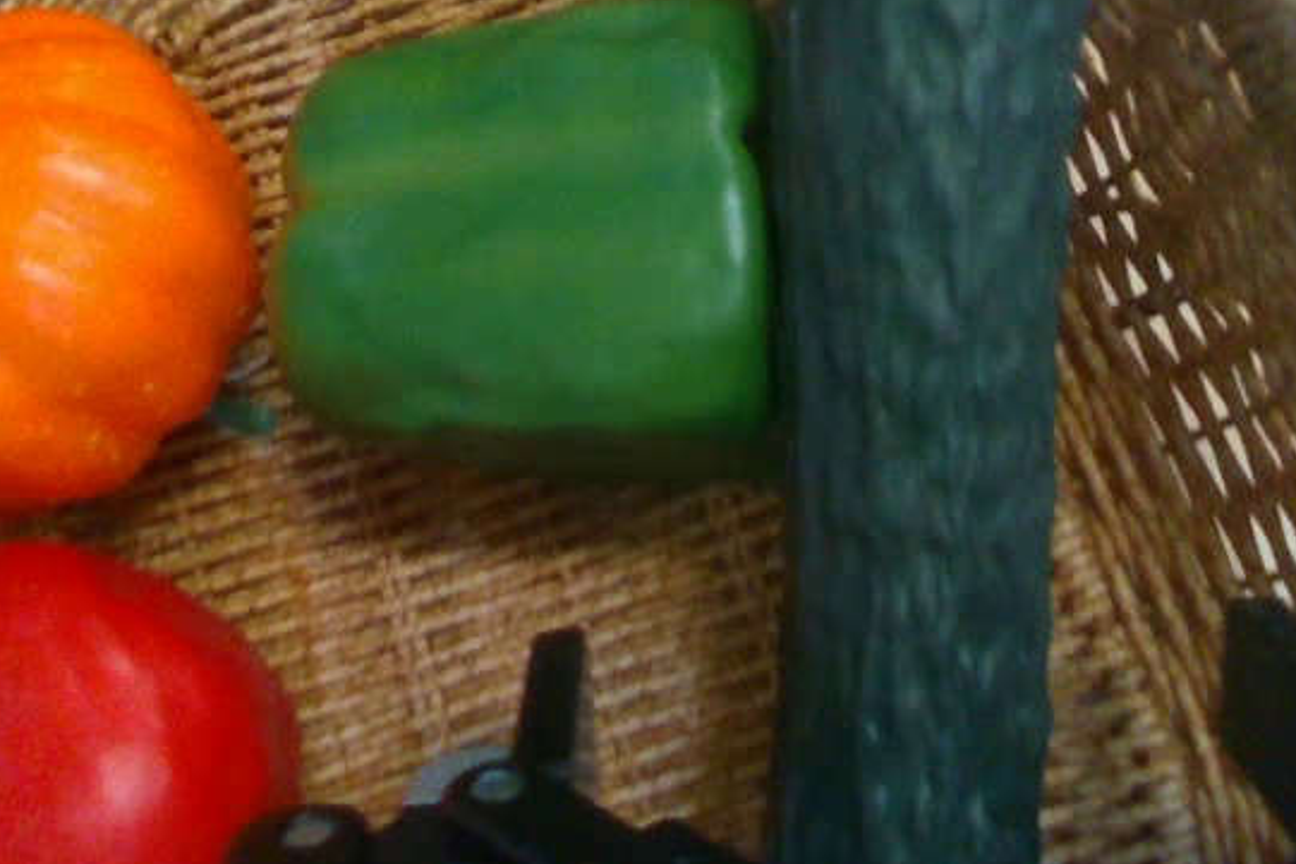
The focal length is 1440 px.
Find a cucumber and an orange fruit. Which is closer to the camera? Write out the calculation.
Cucumber: pixel (921, 324), depth ~ 17.2 cm
Orange fruit: pixel (34, 257), depth ~ 20.2 cm
Compare the depths: 17.2 < 20.2
Closer: cucumber
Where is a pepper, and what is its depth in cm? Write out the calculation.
Pixel: (523, 233)
Edge pixels: (513, 21), (523, 459)
Span in the image = sqrt((523 - 513)**2 + (459 - 21)**2) = 438 px
Real span ~ 6.3 cm
Distance = focal length * real span / span in the image = 1440 * 6.3 / 438 = 20.7 cm
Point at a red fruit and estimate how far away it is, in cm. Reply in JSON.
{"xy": [58, 781], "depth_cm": 18.7}
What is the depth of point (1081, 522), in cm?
23.8
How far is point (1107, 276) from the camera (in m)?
0.227
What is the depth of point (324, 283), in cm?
20.6
